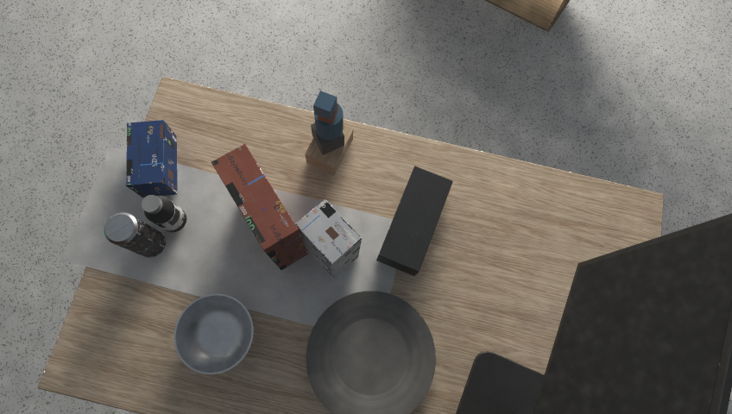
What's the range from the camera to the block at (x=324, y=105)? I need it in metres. 0.757 meters.
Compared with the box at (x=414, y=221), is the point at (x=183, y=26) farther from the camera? Yes.
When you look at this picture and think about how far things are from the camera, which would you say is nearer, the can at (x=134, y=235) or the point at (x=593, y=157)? The can at (x=134, y=235).
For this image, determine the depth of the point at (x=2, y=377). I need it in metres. 1.452 meters.
